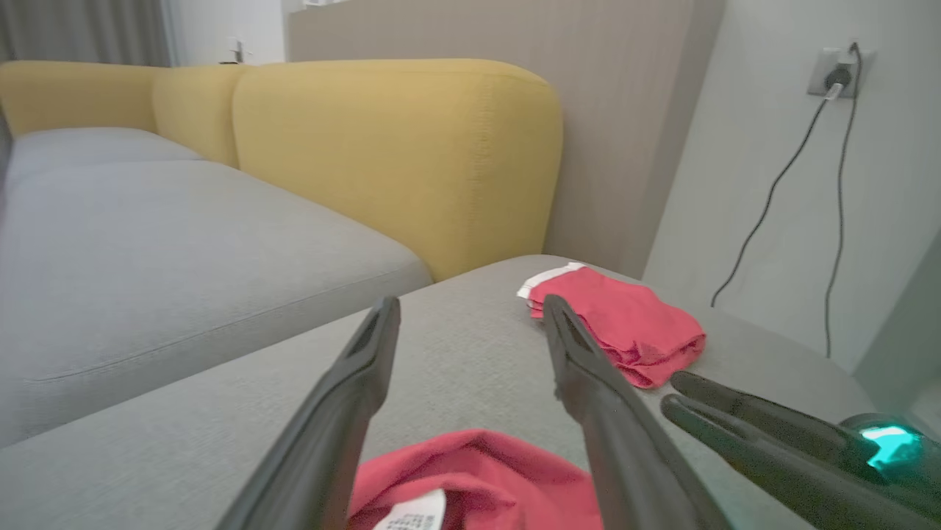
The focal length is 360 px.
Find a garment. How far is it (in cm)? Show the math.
Pixel: (648, 333)
Endpoints: (546, 272), (685, 366)
Span in the image = √((685 - 546)² + (366 - 272)²) = 168 px
Actual span ≈ 16.8 cm
Depth = focal length × actual span / span in the image = 360 × 16.8 / 168 = 36.0 cm
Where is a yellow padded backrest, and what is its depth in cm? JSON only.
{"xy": [413, 142], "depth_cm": 66.9}
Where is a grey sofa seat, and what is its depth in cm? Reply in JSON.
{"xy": [145, 466], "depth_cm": 20.7}
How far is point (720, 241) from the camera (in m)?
0.849
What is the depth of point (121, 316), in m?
0.380
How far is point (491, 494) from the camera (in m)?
0.169
